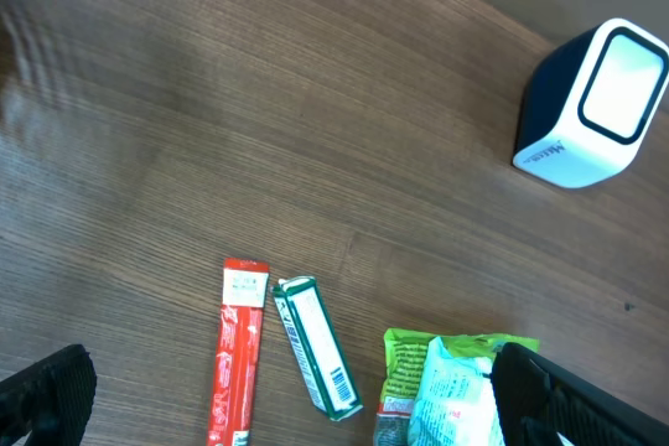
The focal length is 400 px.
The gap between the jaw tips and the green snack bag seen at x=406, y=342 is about 23.6 centimetres.
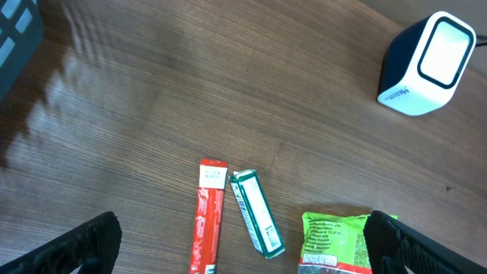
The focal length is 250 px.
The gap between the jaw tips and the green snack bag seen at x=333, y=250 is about 26.2 centimetres.
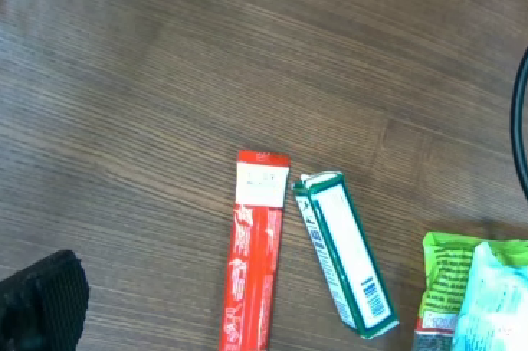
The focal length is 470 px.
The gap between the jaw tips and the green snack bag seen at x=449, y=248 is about 23.6 centimetres.
